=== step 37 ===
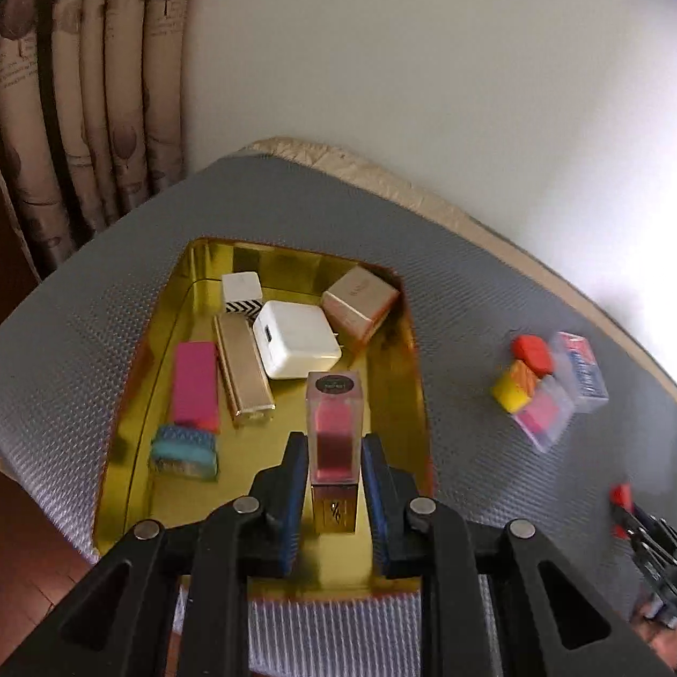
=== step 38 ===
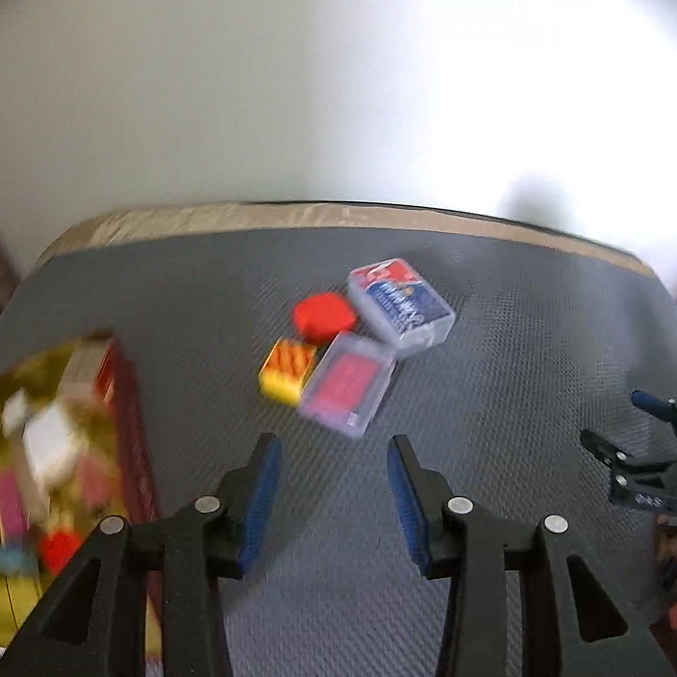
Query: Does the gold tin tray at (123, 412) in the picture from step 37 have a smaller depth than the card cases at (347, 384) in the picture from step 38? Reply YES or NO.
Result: YES
